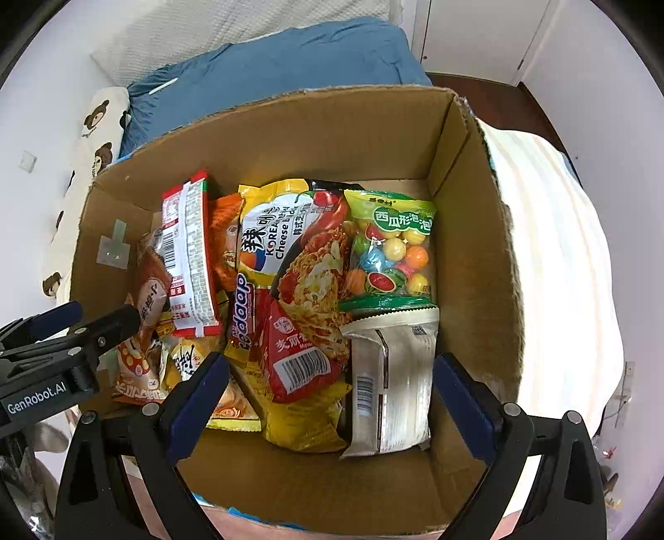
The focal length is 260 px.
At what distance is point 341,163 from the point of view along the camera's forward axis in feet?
0.60

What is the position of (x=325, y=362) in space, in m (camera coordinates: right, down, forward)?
(-0.004, 0.053, 0.162)

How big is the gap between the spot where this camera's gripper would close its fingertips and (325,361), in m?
0.04

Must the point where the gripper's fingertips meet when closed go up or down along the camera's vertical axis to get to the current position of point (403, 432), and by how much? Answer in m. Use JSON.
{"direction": "down", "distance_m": 0.072}

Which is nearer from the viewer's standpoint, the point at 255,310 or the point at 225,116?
the point at 225,116

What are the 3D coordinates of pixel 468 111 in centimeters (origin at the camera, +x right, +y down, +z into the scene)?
(7.3, -9.1, 10.2)

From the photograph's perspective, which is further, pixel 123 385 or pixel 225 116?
pixel 123 385

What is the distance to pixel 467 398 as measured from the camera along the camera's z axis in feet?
0.26

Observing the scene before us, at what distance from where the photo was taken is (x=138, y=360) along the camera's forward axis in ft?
0.61

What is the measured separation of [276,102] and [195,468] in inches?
9.57

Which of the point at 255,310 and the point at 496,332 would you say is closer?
the point at 496,332

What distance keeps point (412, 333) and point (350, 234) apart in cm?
8.3

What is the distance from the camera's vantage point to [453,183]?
14.7 cm

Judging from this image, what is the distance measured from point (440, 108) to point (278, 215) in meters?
0.14

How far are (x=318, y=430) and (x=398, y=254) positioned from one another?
14.2cm

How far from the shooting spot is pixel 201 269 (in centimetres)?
18.1

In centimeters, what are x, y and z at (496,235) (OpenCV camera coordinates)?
(7.8, -2.1, 10.3)

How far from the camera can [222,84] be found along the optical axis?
2.225 feet

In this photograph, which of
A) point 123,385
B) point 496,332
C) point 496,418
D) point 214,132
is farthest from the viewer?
point 123,385

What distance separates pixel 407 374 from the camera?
159 millimetres

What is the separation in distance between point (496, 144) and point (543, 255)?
0.12m

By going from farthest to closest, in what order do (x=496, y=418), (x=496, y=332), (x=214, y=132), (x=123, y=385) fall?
(x=123, y=385) > (x=214, y=132) > (x=496, y=332) > (x=496, y=418)

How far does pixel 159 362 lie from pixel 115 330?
0.393 feet

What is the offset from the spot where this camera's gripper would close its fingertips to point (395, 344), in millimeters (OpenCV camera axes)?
(40, 6, 33)

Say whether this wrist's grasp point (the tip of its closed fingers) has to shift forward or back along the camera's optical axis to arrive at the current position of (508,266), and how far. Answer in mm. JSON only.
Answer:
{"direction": "back", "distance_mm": 34}

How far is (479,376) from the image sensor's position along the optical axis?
11.9cm

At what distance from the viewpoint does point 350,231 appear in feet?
0.61
